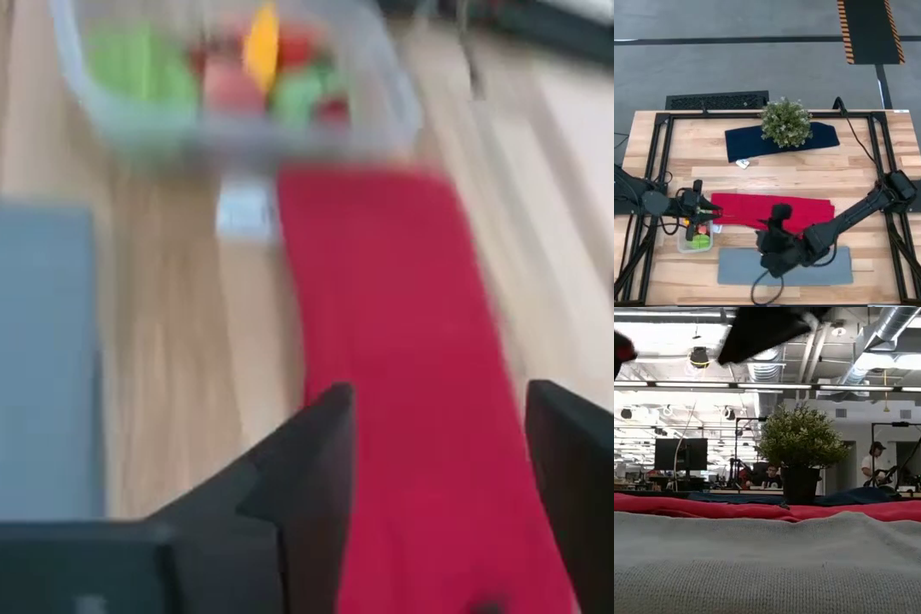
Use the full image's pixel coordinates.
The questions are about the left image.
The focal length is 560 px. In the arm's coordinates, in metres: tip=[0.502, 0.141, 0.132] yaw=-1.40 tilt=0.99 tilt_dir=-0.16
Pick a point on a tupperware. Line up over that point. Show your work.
Tupperware: pixel (239, 68)
Spot straight below the gripper: (255, 526)
Offset right in the picture ≈ -0.045 m
Offset up in the picture ≈ 0.199 m
Picture right, in the arm's axes = (cos(yaw), sin(yaw)) = (cos(-1.40), sin(-1.40)) = (0.170, -0.985)
Picture up, in the arm's axes = (-sin(yaw), cos(yaw)) = (0.985, 0.170)
Move = offset right × picture right + offset up × picture up = -0.045 × (0.170, -0.985) + 0.199 × (0.985, 0.170) = (0.188, 0.078) m
New position = tip + move = (0.502, 0.141) + (0.188, 0.078) = (0.690, 0.219) m
Distance to move = √(0.188² + 0.078²) = 0.204 m
Lined up before moving (within 0.02 m)? 0.204 ≥ 0.02, so no
